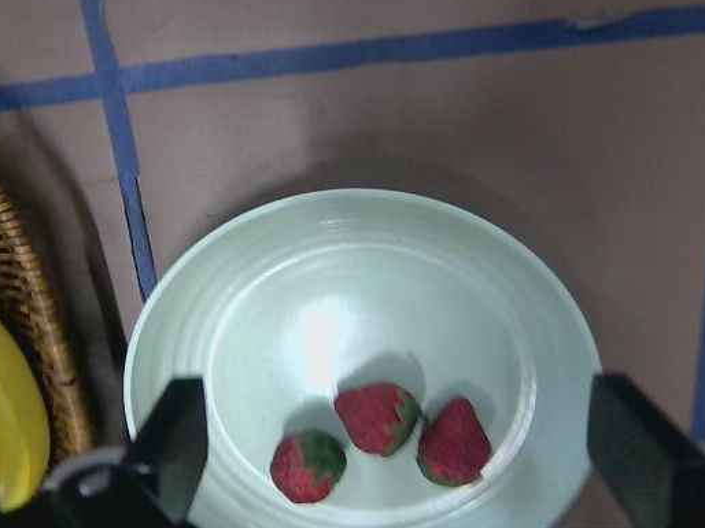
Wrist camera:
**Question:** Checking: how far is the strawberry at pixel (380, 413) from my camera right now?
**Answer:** 267 mm

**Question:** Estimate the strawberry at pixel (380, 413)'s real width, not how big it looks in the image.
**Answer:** 31 mm

